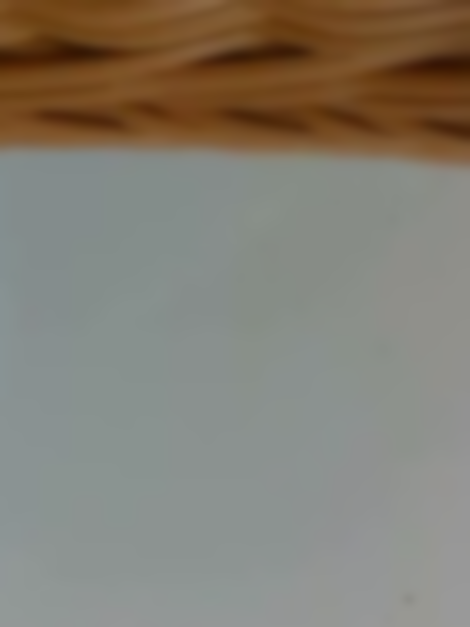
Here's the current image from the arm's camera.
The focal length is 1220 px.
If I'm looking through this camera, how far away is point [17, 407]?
31 cm
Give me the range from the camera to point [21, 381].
31 cm
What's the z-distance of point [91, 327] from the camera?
31 cm
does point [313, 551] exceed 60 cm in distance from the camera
no
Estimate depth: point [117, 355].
31 cm
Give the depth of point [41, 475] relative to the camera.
31 cm
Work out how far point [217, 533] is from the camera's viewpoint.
29 cm
